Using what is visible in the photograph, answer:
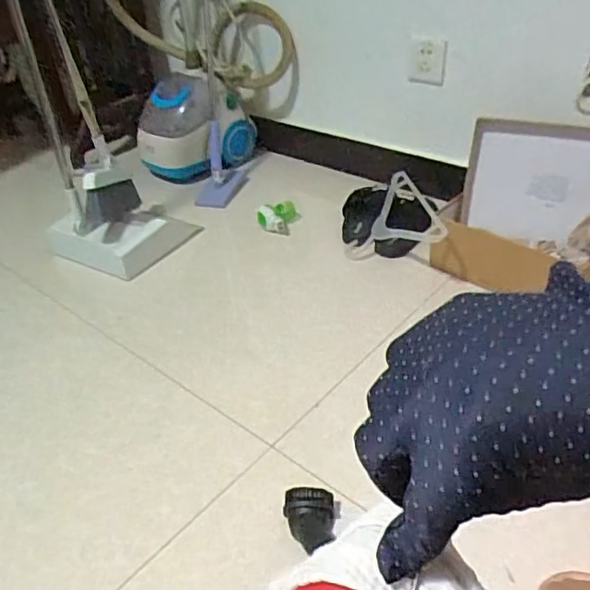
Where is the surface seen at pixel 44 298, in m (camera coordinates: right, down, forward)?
(-0.528, 0.008, 1.242)

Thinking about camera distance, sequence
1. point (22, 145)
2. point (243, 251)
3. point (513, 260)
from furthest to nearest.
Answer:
point (22, 145) > point (243, 251) > point (513, 260)

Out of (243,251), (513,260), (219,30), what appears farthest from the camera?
(219,30)

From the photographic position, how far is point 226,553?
760 mm

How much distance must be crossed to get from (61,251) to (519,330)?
1329mm

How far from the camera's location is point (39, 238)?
4.629 ft

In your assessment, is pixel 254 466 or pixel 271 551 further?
pixel 254 466

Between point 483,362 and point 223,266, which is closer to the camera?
point 483,362

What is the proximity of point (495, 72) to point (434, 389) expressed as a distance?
56.19 inches

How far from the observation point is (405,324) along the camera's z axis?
1143 mm

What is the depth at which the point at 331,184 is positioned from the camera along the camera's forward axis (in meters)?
1.69

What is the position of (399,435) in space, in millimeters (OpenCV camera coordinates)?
(39, 52, 219)

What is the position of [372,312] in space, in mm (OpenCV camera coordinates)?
(154, 35, 1166)

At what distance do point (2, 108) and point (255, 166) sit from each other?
896 mm

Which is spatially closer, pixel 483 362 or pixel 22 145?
pixel 483 362

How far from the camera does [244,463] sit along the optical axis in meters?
0.87

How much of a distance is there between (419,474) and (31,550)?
0.74 metres

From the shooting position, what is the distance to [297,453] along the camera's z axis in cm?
88.4

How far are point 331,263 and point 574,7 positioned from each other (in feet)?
2.46

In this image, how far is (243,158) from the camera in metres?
1.74

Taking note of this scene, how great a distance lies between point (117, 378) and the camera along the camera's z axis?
103.8 cm

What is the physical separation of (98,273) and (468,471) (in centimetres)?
123.4

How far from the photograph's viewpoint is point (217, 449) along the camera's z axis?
0.91m
